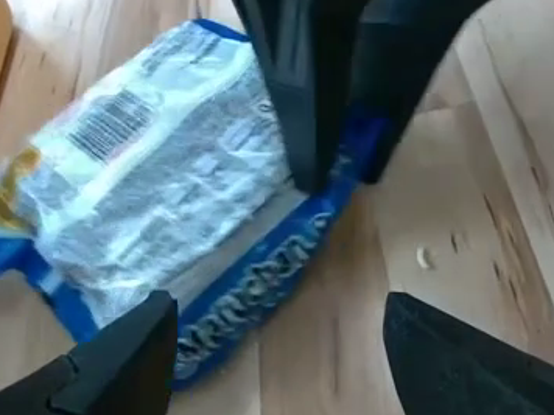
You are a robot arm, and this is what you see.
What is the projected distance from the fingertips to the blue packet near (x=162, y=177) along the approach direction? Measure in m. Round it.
0.06 m
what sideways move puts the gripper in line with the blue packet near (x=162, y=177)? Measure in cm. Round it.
Left by 4 cm
